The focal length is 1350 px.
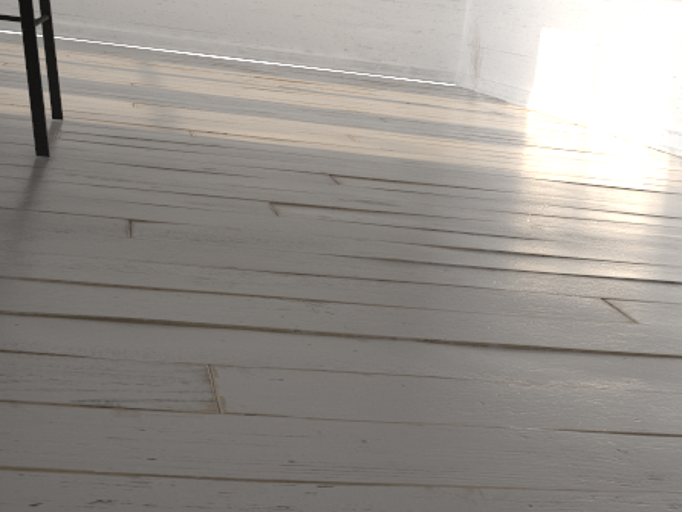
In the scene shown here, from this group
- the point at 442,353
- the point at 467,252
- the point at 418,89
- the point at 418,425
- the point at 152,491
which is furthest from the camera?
the point at 418,89

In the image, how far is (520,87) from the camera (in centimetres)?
673

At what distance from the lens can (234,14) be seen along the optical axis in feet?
25.3

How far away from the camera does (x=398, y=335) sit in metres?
1.59

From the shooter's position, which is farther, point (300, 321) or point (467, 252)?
point (467, 252)

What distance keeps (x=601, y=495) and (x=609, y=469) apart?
8 cm

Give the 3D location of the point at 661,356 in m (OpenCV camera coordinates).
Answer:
(0.39, 0.12, 1.64)

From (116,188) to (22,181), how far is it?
6.2 inches

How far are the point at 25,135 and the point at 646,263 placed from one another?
1.43 m

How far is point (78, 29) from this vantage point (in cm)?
758

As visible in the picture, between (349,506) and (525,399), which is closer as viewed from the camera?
(349,506)

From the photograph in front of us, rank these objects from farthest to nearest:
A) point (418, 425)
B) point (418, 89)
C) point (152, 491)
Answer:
point (418, 89) → point (418, 425) → point (152, 491)

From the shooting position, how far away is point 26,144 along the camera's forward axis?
2.87m

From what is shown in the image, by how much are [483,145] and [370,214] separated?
1.72 meters

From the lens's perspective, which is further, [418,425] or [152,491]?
[418,425]

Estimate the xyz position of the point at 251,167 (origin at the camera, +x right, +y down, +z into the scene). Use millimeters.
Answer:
(-191, -191, 2945)

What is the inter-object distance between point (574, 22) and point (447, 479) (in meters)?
5.12

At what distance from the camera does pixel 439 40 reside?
7934mm

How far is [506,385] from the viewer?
1.42m

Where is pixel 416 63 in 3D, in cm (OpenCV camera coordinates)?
(44, -113, 794)

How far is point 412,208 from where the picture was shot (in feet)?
8.55

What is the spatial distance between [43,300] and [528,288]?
715 mm

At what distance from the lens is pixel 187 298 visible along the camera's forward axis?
1.65 metres
